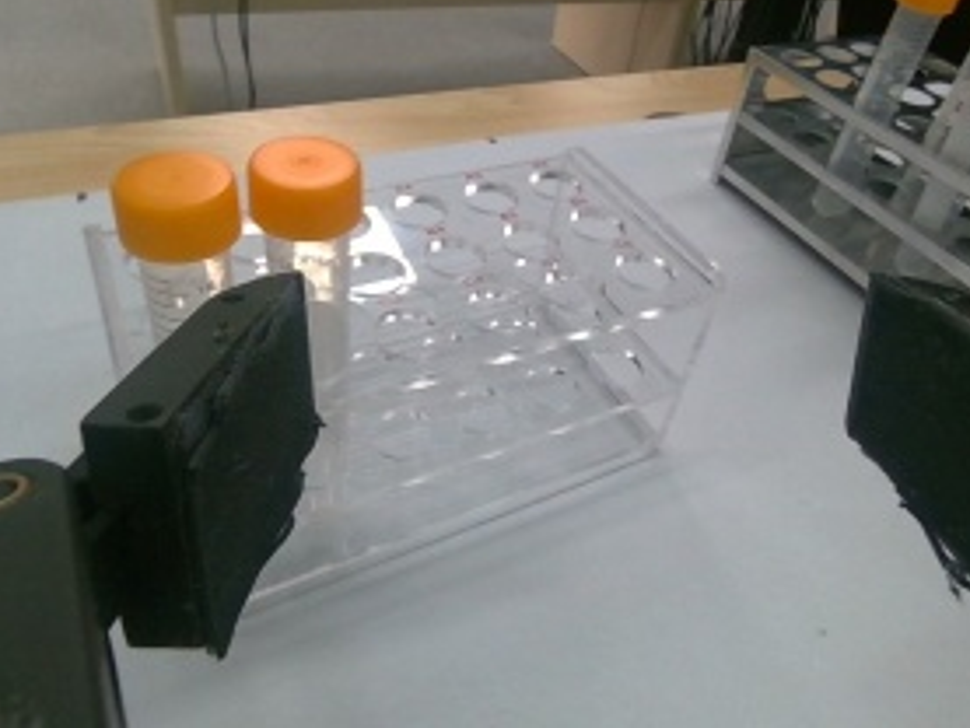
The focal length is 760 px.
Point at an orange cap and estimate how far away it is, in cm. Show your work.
Pixel: (306, 190)
Endpoints: (250, 189), (362, 189)
Span in pixels = 362 − 250 = 112 px
True span ≈ 2.0 cm
Distance = focal length × true span ÷ span in pixels = 760 × 2.0 ÷ 112 = 13.6 cm
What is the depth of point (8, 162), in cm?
37.8
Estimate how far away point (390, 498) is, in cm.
20.8
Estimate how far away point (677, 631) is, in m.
0.208
